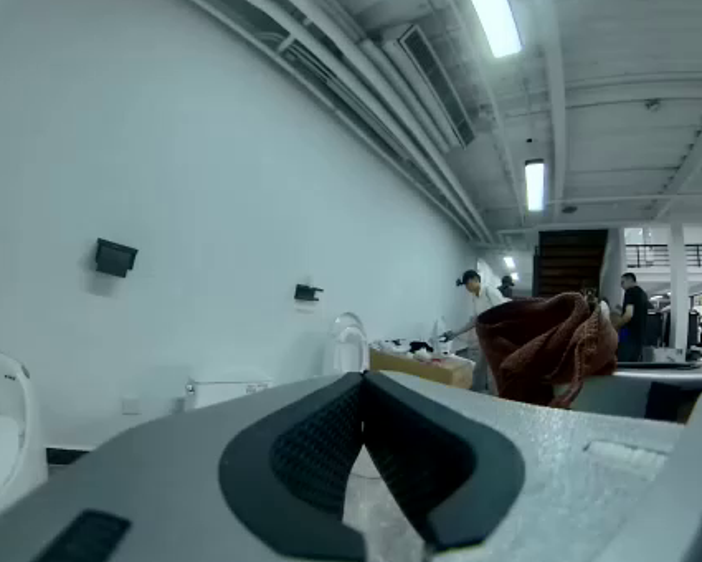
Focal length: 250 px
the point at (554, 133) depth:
1.6 m
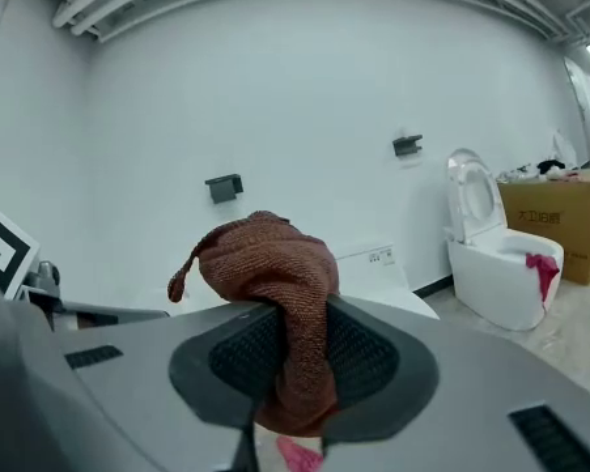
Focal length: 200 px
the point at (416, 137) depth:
1.0 m
